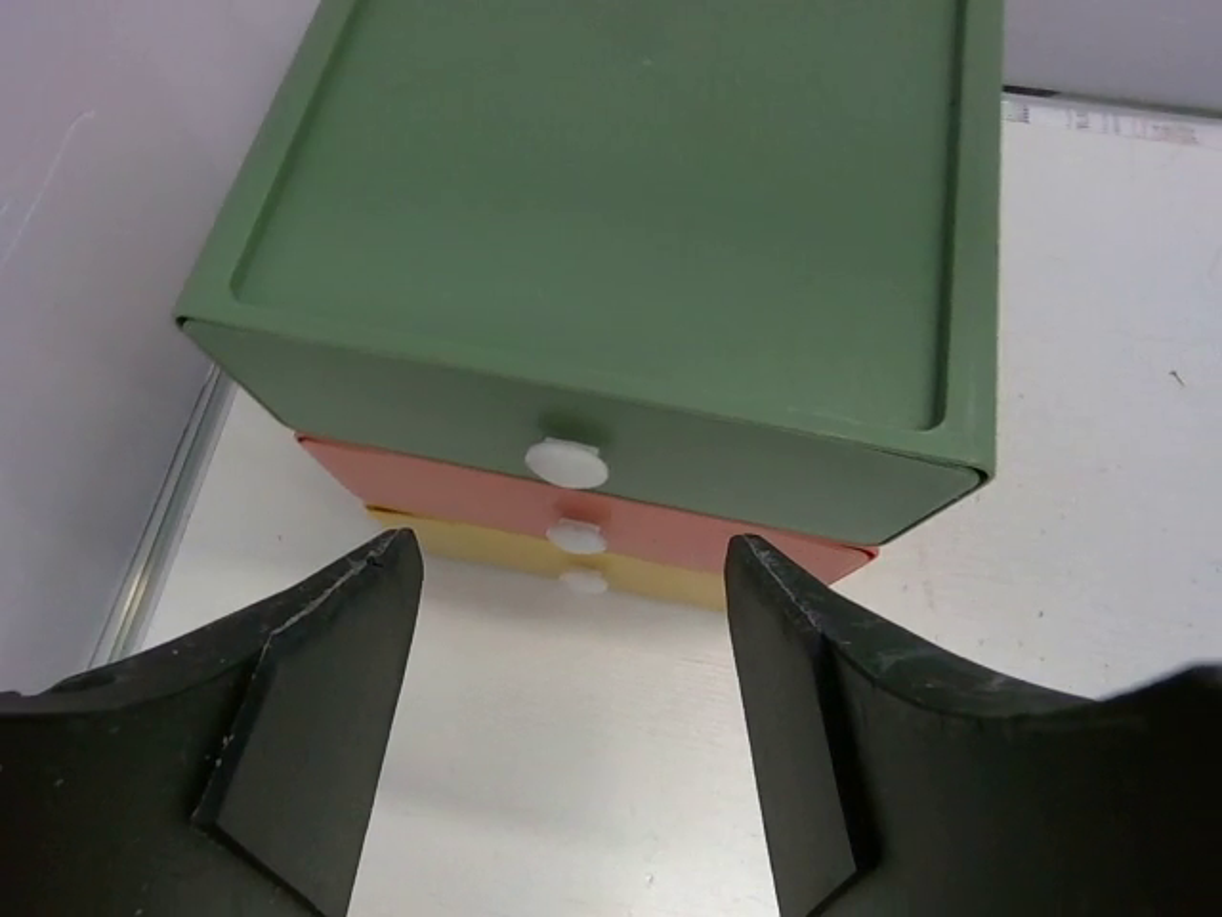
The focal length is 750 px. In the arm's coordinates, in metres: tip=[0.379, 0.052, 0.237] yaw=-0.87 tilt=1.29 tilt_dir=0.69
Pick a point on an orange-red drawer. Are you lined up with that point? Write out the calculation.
Orange-red drawer: pixel (401, 482)
Where the gripper would land if lowered vertically: (573, 687)
Gap right in the image ≈ -0.059 m
Gap up in the image ≈ 0.052 m
Image right, in the arm's axes = (cos(yaw), sin(yaw)) = (cos(-0.87), sin(-0.87)) = (0.645, -0.764)
Image up, in the arm's axes = (-sin(yaw), cos(yaw)) = (0.764, 0.645)
Move = gap right · image right + gap up · image up = -0.059 · (0.645, -0.764) + 0.052 · (0.764, 0.645) = (0.002, 0.079) m
New position = tip + move = (0.379, 0.052) + (0.002, 0.079) = (0.381, 0.131) m
Length of the move = √(0.002² + 0.079²) = 0.079 m
Lined up (within 0.02 m)? 0.079 ≥ 0.02, so no
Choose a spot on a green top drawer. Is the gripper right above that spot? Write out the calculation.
Green top drawer: pixel (680, 237)
Where the gripper would land if lowered vertically: (573, 687)
Gap right in the image ≈ 0.025 m
Gap up in the image ≈ 0.074 m
Image right, in the arm's axes = (cos(yaw), sin(yaw)) = (cos(-0.87), sin(-0.87)) = (0.645, -0.764)
Image up, in the arm's axes = (-sin(yaw), cos(yaw)) = (0.764, 0.645)
Move = gap right · image right + gap up · image up = 0.025 · (0.645, -0.764) + 0.074 · (0.764, 0.645) = (0.073, 0.029) m
New position = tip + move = (0.379, 0.052) + (0.073, 0.029) = (0.452, 0.081) m
Length of the move = √(0.073² + 0.029²) = 0.079 m
Lined up (within 0.02 m)? 0.079 ≥ 0.02, so no
